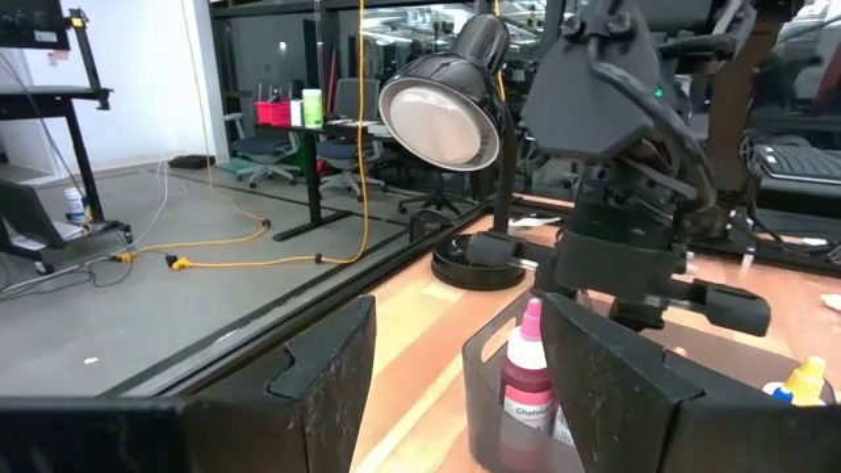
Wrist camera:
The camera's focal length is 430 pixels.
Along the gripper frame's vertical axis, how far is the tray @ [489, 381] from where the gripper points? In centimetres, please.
Down 13.2cm
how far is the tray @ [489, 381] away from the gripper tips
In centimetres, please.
Approximately 19.6cm
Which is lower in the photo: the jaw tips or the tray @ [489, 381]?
The tray @ [489, 381]
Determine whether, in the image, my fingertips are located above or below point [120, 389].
Above
